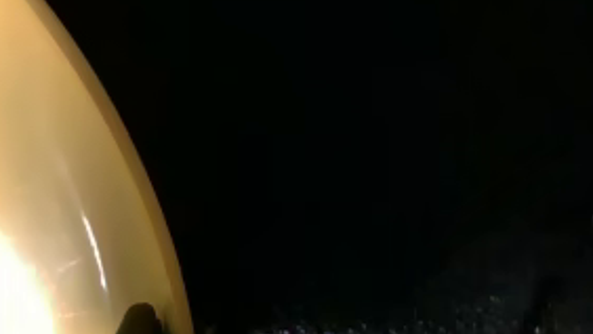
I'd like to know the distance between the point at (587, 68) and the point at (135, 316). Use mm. 66 mm
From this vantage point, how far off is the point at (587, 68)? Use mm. 96 mm
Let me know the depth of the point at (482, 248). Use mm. 102 mm
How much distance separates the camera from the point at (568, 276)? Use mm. 104 mm
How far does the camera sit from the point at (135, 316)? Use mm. 86 mm
